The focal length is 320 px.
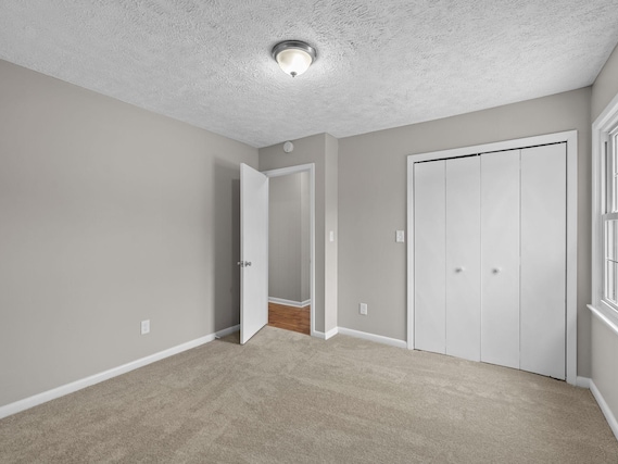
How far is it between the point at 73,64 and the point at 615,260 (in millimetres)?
4076

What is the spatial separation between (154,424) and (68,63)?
2.52m

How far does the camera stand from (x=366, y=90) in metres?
2.69

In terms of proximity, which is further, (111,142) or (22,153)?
(111,142)

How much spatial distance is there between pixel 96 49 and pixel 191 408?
2499mm

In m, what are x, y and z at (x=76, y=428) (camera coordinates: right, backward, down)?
(-1.49, -2.00, 1.26)

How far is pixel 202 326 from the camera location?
11.7ft

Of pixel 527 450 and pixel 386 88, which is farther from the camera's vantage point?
pixel 386 88

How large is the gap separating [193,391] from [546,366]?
9.75 feet

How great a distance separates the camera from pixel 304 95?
274 centimetres

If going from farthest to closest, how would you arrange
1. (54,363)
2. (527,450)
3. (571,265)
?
(571,265) > (54,363) > (527,450)

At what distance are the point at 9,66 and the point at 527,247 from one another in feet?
14.0

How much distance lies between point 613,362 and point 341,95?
2.68m

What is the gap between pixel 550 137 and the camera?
2.84 meters

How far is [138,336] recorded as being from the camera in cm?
292

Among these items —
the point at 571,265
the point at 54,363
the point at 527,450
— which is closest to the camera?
the point at 527,450

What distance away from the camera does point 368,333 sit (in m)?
3.78

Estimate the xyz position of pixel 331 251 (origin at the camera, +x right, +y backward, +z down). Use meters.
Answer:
(0.27, -3.90, 0.23)

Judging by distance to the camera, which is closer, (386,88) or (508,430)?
(508,430)

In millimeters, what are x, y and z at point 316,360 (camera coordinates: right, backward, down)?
(68, -3166, 1254)

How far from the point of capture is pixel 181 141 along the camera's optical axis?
10.9 feet

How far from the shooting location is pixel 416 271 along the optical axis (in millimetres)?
3482

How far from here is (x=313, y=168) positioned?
3.86 metres
